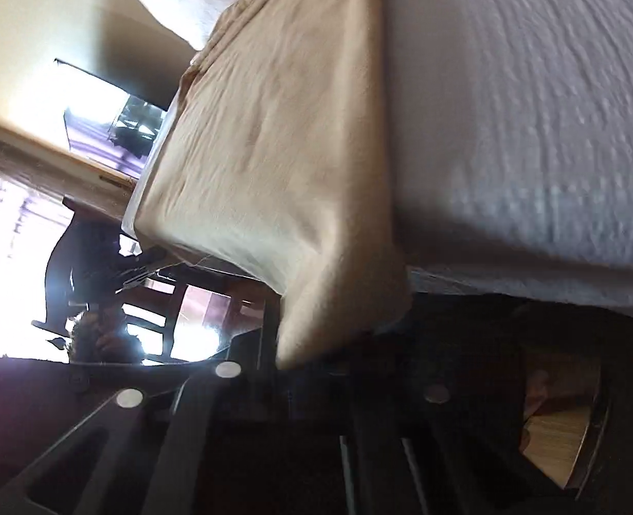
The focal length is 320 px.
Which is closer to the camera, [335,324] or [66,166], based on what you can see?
[335,324]

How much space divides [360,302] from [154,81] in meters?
1.14

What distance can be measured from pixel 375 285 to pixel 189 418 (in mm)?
51

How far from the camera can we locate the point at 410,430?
0.07 metres

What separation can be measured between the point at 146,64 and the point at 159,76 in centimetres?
7.0

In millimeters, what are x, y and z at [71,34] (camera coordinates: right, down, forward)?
(-817, -753, 617)

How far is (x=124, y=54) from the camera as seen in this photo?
2.392 feet

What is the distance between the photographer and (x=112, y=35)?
648 mm

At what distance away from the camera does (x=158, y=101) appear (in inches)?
37.58

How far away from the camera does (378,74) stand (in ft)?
0.23

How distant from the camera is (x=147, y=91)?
0.90 meters

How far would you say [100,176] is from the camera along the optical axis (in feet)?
8.07

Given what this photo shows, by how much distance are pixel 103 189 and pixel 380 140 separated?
10.862 ft

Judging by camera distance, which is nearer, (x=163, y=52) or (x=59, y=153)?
(x=163, y=52)

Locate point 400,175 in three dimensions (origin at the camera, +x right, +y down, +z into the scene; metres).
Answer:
(0.018, -0.017, 0.064)

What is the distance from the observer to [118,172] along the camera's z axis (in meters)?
2.58

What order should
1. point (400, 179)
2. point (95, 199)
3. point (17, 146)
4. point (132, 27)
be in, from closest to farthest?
point (400, 179) < point (132, 27) < point (17, 146) < point (95, 199)
